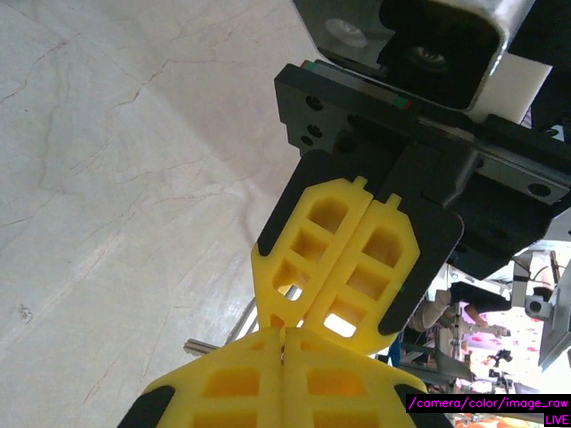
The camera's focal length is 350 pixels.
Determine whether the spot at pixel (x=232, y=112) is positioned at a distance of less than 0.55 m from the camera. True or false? True
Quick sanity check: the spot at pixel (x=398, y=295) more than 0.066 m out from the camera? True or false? True
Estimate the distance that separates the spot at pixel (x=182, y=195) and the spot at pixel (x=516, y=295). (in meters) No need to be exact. Roughly 0.88 m in a straight line.
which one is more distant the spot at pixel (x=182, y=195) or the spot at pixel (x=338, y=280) It's the spot at pixel (x=182, y=195).
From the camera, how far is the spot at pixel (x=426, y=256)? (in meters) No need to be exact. Somewhere near 0.10 m.
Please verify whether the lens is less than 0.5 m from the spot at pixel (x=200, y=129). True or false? True
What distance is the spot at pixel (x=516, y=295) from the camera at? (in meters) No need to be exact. Close to 0.84 m.
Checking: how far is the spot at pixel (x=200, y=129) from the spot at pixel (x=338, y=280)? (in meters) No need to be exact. Roughly 0.25 m.
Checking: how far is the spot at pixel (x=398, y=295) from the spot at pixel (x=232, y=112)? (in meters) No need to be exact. That's roughly 0.29 m.
